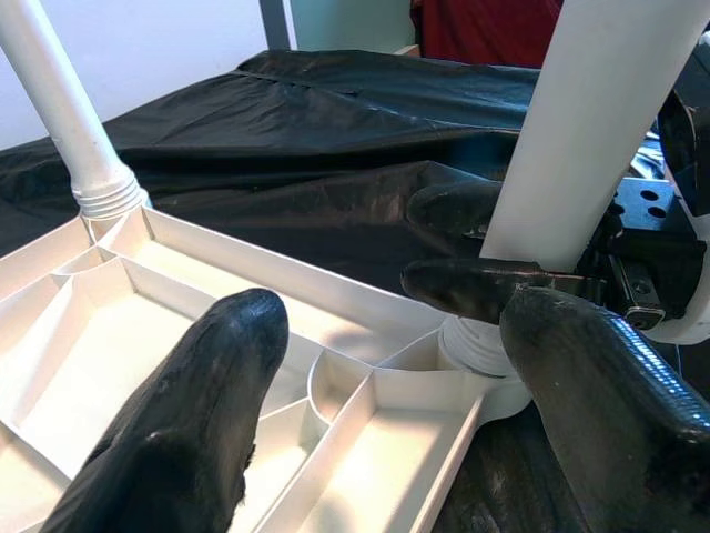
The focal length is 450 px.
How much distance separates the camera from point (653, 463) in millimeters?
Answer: About 59 millimeters from the camera.
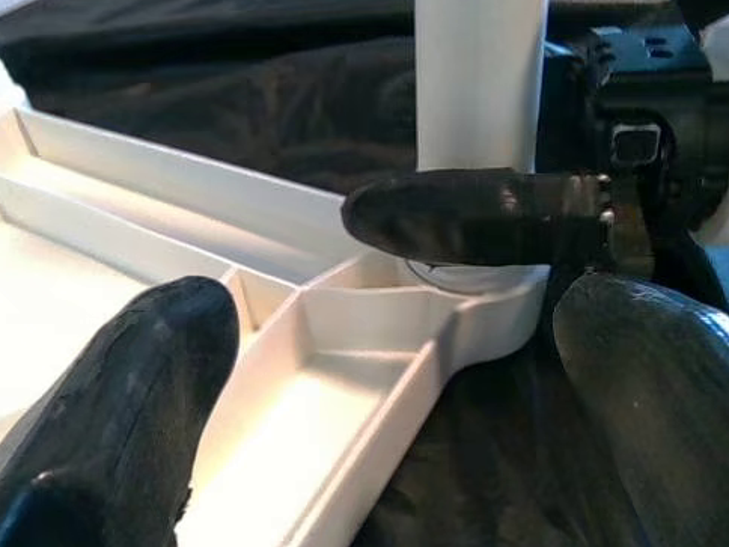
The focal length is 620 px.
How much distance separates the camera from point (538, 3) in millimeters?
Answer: About 160 millimeters from the camera.
